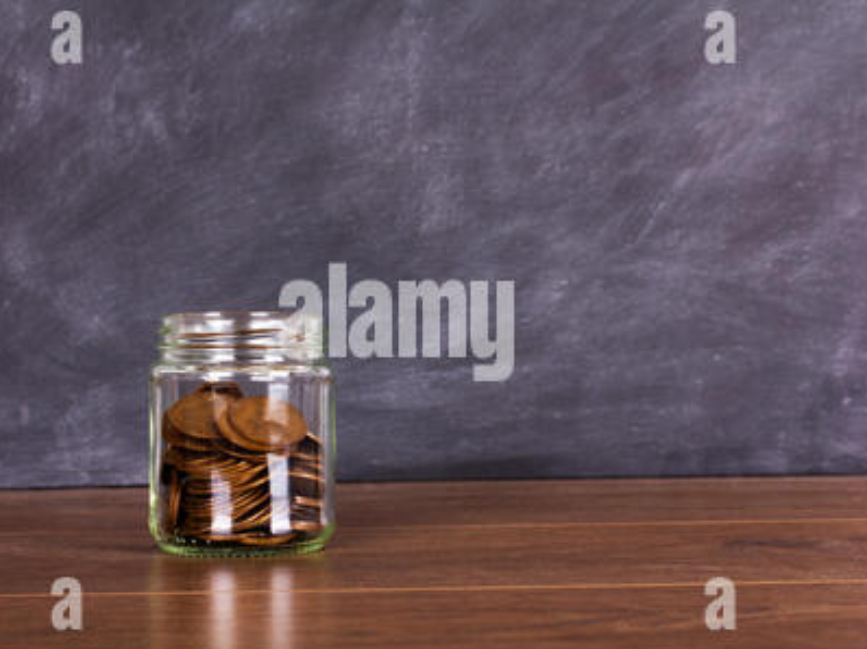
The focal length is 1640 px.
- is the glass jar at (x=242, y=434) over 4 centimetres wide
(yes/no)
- yes
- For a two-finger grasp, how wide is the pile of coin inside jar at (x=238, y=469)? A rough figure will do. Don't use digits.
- five centimetres
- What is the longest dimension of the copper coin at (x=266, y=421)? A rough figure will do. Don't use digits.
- three centimetres
